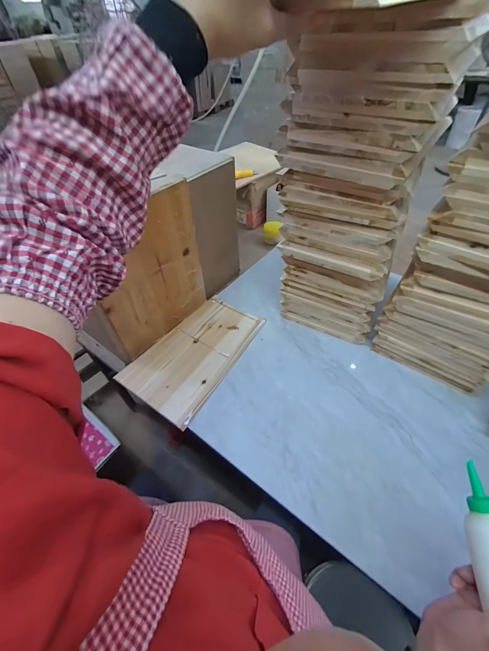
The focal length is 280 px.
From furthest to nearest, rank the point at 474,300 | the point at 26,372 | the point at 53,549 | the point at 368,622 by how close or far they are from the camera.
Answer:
the point at 368,622 → the point at 474,300 → the point at 26,372 → the point at 53,549

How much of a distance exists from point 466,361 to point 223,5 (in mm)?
696

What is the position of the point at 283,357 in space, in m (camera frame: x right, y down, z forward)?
(0.101, 0.084, 0.735)

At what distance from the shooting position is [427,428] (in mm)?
596

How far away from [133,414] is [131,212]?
130.3cm

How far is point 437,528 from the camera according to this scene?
1.568 ft

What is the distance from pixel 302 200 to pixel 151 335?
1.645 feet

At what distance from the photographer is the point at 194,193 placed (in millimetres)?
693

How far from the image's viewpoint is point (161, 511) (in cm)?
24.4

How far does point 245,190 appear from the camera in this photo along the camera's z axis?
41.59 inches

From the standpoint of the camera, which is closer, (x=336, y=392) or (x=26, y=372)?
(x=26, y=372)

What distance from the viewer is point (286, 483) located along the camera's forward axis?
529 mm

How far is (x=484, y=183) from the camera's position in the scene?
0.393 metres

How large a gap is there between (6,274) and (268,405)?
544 millimetres

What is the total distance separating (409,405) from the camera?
63.5cm

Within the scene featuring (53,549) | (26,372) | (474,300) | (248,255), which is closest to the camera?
(53,549)

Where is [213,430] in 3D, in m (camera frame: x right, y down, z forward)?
(-0.066, 0.228, 0.607)

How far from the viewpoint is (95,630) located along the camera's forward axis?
12.7 cm

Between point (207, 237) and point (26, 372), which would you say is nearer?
point (26, 372)

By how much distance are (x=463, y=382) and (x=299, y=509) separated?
0.463 meters

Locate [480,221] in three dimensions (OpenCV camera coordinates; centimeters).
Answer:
(35.2, -15.5, 42.0)

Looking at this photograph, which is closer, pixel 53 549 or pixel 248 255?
pixel 53 549

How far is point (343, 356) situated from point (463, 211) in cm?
40.9
